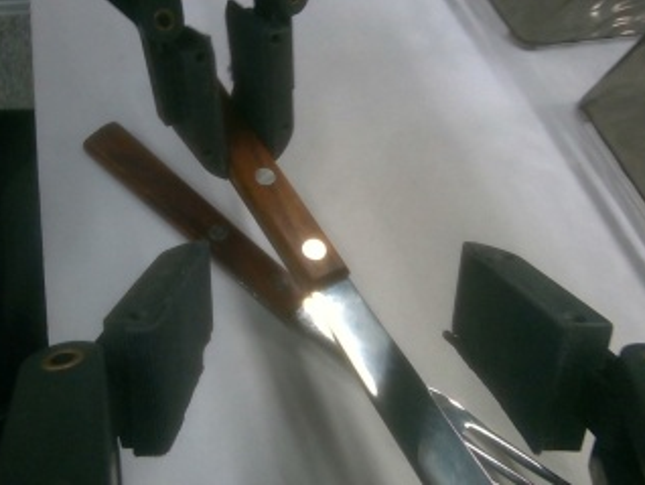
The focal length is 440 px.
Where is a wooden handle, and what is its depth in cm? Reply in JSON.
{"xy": [112, 145], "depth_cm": 15.8}
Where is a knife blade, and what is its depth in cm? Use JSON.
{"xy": [333, 311], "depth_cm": 11.6}
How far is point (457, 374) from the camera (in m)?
0.151
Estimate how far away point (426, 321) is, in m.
0.158
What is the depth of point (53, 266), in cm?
14.5
